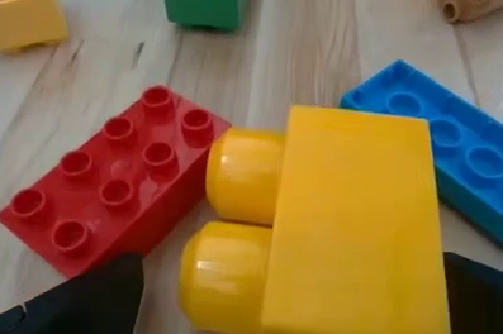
Prompt: Suppose the lens faces south horizontally: is the yellow block seen at (14, 12) more to the east or west of the image centre?
Response: East

Prompt: If a grasp were aimed at the exact centre of this view, on which side of the yellow block seen at (14, 12) would the gripper close, right or left?
Response: Right

